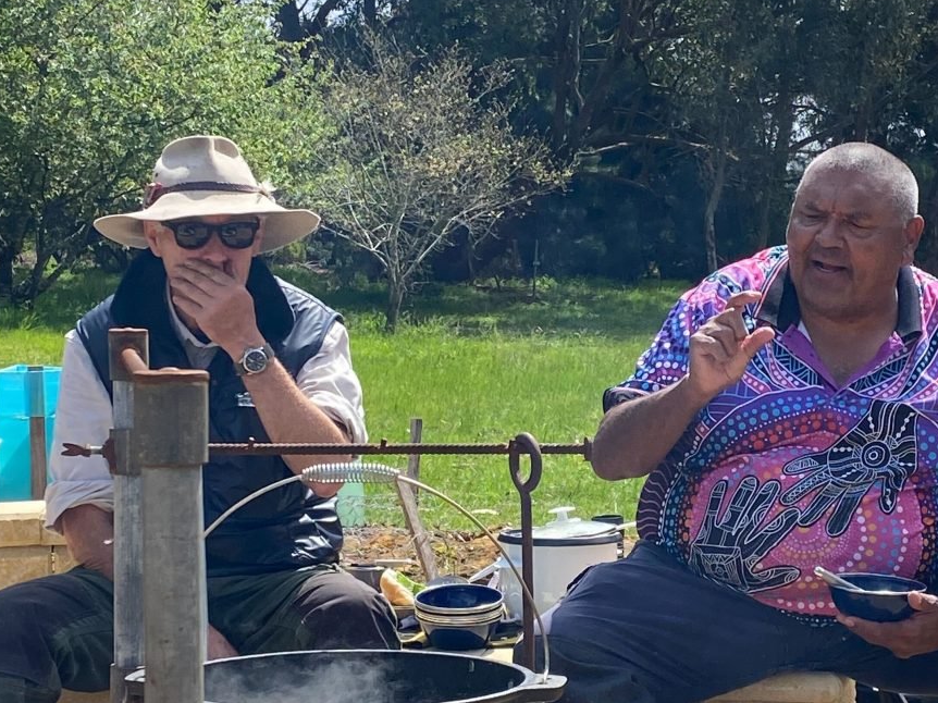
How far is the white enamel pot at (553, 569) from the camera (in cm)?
416.4
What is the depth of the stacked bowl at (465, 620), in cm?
379.9
